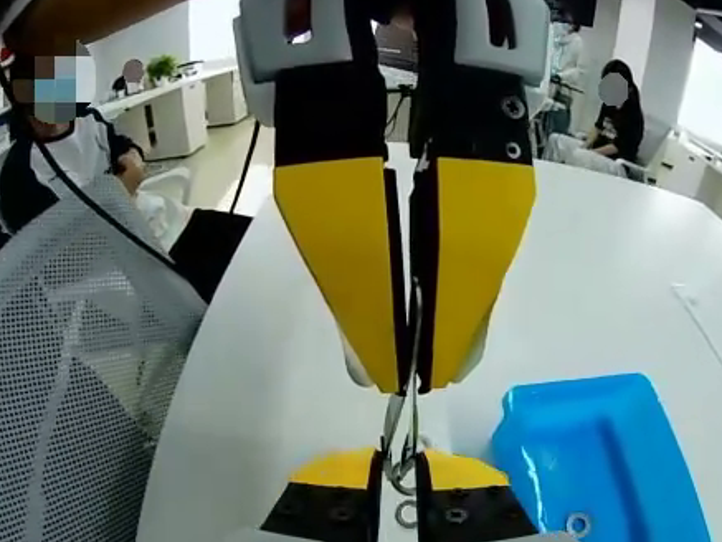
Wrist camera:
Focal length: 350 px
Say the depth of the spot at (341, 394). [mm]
241
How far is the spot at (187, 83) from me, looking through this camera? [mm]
2641
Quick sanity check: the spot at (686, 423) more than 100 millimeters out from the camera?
yes
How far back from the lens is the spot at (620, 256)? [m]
0.392
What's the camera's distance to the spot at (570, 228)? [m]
0.443
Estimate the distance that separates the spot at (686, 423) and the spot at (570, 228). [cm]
32.7
